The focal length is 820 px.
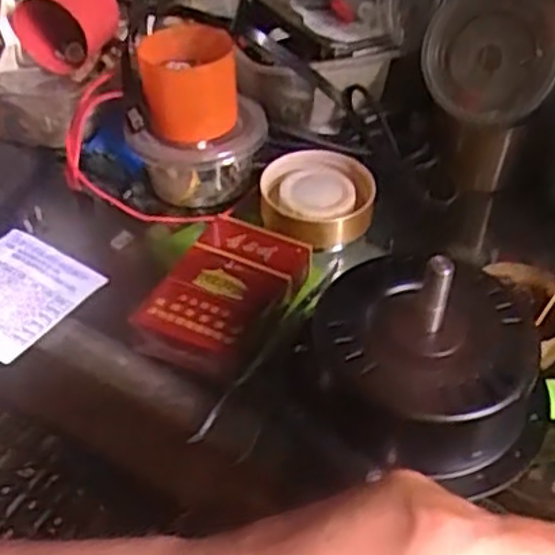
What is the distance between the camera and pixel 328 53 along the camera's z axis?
1.596 feet

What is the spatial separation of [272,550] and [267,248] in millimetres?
200

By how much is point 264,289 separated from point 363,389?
0.112 metres

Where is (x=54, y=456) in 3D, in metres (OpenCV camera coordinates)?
(-0.132, 0.106, 0.484)

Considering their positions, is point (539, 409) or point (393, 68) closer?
point (539, 409)

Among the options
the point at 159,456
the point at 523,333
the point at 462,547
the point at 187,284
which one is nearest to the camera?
the point at 462,547

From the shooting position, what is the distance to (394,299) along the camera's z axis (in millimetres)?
335

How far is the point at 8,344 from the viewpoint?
0.409 meters

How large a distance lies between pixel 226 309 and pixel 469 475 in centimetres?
14.3

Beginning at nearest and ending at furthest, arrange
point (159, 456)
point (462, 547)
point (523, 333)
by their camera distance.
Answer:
point (462, 547), point (523, 333), point (159, 456)

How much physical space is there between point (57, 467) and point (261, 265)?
0.586 feet

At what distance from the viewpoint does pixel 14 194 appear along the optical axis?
0.494 metres

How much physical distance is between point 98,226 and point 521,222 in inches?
10.37

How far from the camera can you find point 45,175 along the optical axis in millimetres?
503

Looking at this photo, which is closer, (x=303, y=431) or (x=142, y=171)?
(x=303, y=431)

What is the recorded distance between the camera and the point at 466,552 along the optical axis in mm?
238

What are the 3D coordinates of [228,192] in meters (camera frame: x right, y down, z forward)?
(-0.029, -0.050, 0.491)

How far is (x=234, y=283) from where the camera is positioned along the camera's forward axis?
0.409 metres

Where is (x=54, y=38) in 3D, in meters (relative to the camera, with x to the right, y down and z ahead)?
(-0.124, -0.133, 0.463)

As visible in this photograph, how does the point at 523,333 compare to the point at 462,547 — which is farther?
the point at 523,333

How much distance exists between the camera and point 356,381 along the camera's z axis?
0.310m

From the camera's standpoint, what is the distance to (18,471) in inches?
18.61

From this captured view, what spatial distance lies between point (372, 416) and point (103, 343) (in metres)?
0.167
